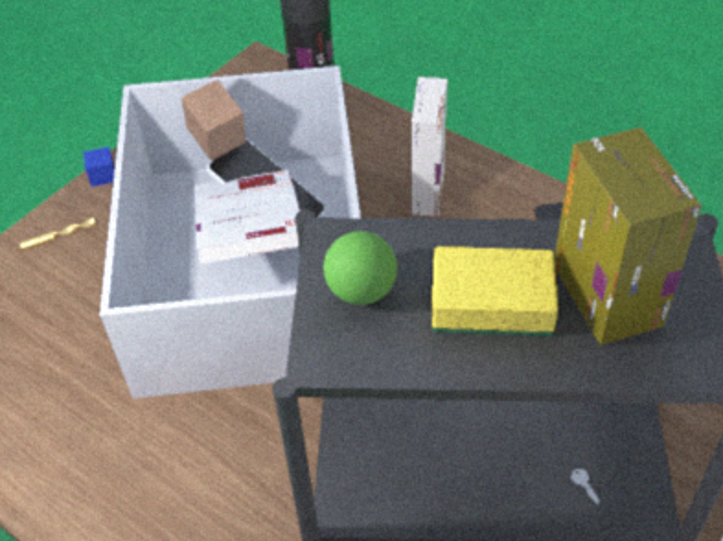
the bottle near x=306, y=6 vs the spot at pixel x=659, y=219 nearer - the spot at pixel x=659, y=219
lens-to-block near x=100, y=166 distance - 1.43 meters
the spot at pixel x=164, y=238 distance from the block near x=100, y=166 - 0.16 meters
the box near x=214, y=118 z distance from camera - 1.25 meters
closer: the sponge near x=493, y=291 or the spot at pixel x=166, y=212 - the sponge near x=493, y=291
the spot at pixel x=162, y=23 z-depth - 2.72 meters
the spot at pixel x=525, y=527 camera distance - 1.07 meters
